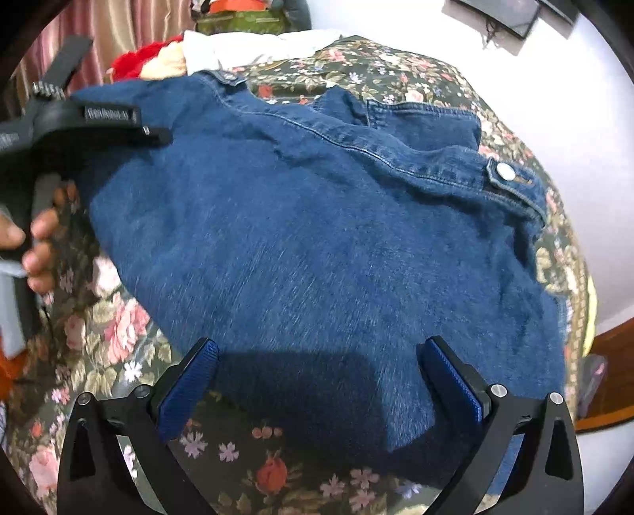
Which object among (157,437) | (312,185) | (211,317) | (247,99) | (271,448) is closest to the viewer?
(157,437)

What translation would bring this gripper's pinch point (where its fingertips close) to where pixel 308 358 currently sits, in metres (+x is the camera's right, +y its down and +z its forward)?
(-0.007, 0.009, -0.012)

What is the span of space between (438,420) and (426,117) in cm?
23.9

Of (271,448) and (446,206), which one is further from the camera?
(446,206)

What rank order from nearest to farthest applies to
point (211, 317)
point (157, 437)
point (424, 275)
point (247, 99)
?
point (157, 437), point (211, 317), point (424, 275), point (247, 99)

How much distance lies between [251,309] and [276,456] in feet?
0.268

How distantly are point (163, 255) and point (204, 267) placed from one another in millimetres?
36

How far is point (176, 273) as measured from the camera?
132 mm

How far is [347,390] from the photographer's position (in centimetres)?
11.0

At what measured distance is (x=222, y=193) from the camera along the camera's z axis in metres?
0.161

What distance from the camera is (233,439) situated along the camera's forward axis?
0.321 feet

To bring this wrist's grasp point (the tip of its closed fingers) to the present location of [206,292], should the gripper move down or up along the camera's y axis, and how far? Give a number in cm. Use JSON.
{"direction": "up", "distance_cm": 2.2}

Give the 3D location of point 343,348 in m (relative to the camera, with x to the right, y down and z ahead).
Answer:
(0.012, 0.041, 0.120)

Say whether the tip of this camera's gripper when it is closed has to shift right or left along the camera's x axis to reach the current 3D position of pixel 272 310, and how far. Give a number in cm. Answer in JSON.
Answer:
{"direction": "left", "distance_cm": 2.6}

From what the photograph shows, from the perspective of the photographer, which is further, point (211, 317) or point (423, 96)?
point (423, 96)

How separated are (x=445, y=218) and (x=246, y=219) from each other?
0.143 metres

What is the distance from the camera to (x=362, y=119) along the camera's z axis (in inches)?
8.21

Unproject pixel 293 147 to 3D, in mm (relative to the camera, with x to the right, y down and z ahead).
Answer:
(-21, -98, 181)

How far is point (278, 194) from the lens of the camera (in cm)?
16.3

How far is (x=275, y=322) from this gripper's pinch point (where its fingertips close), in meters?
0.026

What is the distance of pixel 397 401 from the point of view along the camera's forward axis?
10.7cm

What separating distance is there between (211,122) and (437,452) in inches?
12.18

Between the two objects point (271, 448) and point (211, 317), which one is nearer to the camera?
point (271, 448)

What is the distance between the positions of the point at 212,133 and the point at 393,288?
0.674 ft

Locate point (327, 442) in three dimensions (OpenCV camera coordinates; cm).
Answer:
(0.4, 8.9, 10.1)

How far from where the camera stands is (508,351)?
0.400ft

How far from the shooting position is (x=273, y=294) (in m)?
0.131
